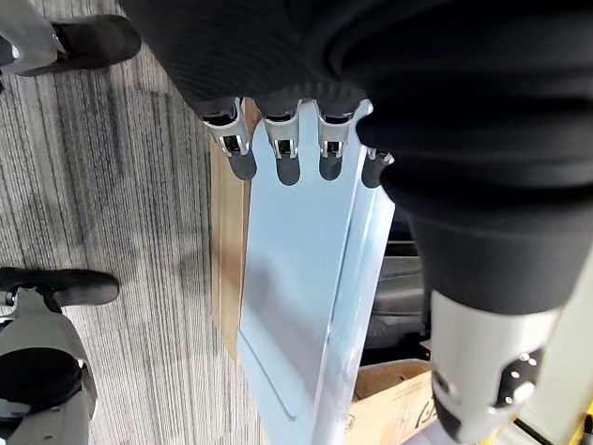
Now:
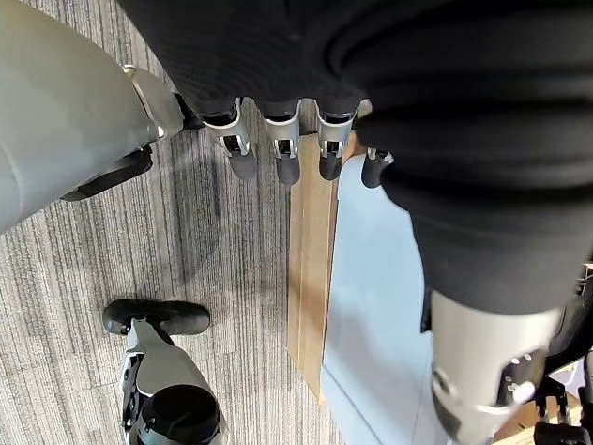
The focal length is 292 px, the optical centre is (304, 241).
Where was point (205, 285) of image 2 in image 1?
[111, 252]
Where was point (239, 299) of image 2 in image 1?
[154, 266]
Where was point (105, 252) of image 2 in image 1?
out of view
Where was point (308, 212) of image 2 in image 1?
[225, 175]
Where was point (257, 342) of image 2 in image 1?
[177, 310]
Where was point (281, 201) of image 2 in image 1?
[199, 162]
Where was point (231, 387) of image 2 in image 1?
[149, 356]
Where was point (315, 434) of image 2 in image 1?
[243, 394]
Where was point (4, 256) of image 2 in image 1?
out of view
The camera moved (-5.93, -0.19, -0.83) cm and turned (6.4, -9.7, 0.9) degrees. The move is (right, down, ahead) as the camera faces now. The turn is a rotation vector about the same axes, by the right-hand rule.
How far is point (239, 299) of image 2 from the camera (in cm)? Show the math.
Match in image 1: (154, 266)
Lens distortion: small
Without the rotation = (154, 266) rotated by (-6.4, 9.7, -0.9) degrees = (211, 298)
Parallax in x = 211 - 239 = -28 px
Pixels from centre = 211 - 304 = -93 px
Depth = (focal length * move right - pixels from centre * move ahead) / parallax = (292 * (-5.93) - (-93) * (-0.83)) / (-28) = (-1731.56 - 77.19) / (-28) = -1808.75 / (-28) = 64.6 cm
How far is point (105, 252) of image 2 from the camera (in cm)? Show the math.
Match in image 1: out of view, so can't triangulate
Depth by eye: about 54.9 cm
